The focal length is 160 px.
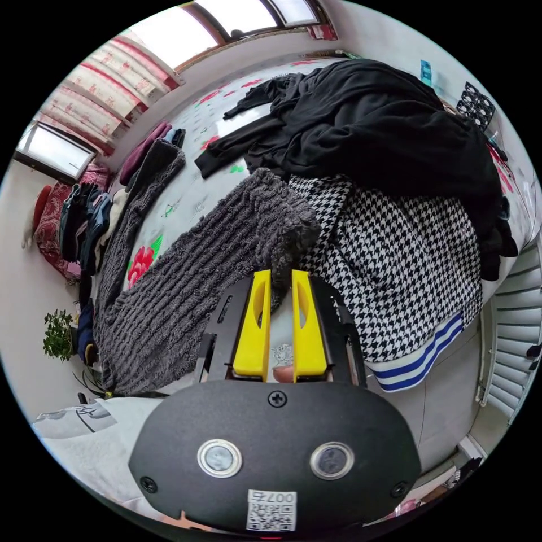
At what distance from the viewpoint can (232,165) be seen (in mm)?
344

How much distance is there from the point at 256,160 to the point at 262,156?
0.071 feet

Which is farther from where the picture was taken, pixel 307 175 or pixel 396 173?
pixel 307 175

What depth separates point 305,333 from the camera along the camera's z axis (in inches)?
2.90

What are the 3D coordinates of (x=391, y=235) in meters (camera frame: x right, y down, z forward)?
(0.167, -0.055, 0.182)

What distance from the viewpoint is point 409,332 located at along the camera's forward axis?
0.153 meters

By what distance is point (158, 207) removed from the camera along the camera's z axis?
0.431 m

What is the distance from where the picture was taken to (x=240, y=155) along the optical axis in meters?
0.340

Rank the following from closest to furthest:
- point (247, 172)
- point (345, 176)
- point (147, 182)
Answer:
point (345, 176), point (247, 172), point (147, 182)

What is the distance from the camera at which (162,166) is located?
43.7 cm

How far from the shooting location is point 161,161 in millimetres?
421

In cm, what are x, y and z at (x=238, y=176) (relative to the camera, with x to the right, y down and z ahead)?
(-7.9, -23.0, 32.8)

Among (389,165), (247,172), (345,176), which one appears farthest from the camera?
(247,172)

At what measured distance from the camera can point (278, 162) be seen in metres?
0.280

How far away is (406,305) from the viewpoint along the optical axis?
167mm

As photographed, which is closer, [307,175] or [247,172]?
[307,175]

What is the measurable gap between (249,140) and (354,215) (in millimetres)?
344

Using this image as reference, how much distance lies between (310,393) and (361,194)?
25.7 cm

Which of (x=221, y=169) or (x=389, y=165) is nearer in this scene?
(x=389, y=165)

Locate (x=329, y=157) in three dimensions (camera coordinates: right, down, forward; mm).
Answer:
(80, -164, 177)

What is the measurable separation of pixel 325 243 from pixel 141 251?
55.1 cm

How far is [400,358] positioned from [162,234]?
576 mm

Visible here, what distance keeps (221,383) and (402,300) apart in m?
0.229
